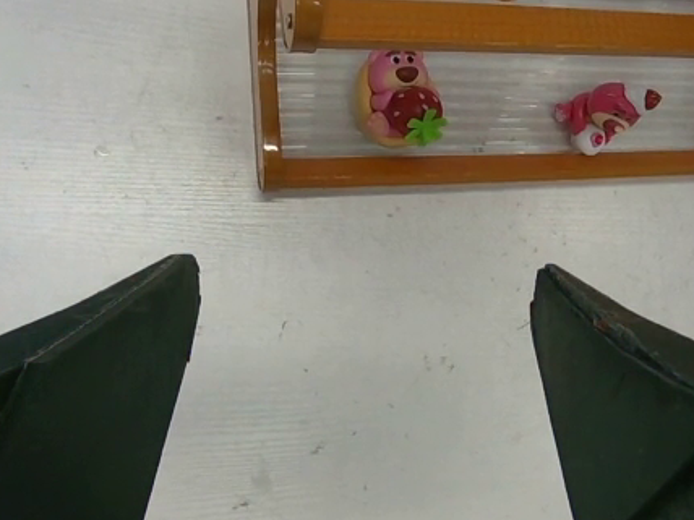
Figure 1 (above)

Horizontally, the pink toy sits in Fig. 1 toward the right.
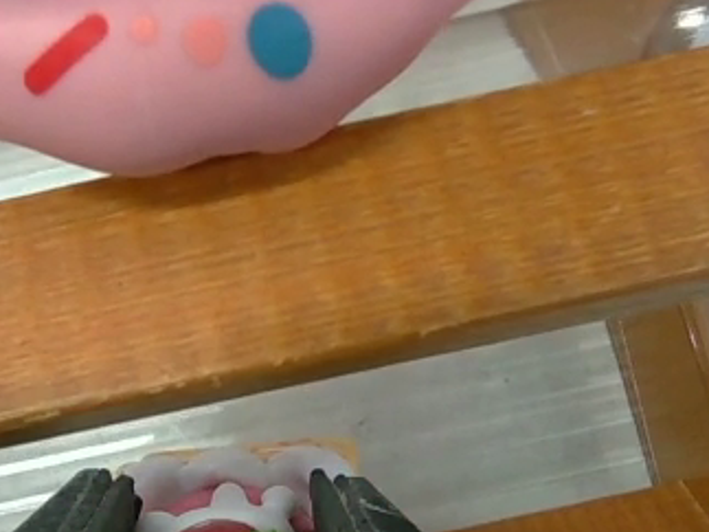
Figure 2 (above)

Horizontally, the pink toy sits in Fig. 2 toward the left.
